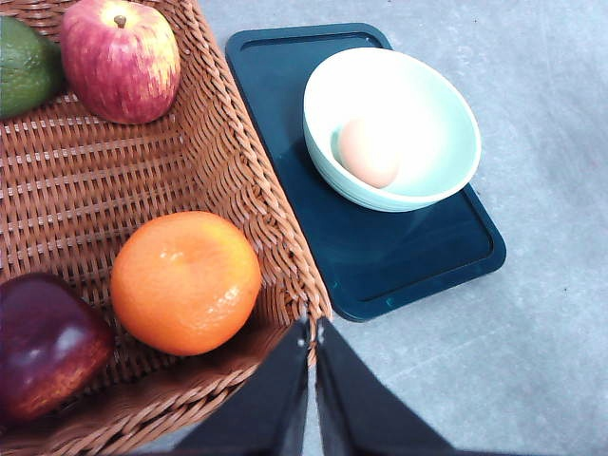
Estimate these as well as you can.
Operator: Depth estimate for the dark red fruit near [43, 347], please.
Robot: 18.7 centimetres
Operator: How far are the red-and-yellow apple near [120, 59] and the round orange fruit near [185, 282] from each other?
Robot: 14.1 centimetres
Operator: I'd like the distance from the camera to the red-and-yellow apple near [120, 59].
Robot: 25.3 centimetres
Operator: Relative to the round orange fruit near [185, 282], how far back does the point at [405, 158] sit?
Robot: 15.1 centimetres
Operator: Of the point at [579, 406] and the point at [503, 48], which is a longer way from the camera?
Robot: The point at [503, 48]
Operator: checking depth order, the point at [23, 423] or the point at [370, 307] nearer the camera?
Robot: The point at [23, 423]
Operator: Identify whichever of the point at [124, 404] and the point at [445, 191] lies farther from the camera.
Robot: The point at [445, 191]
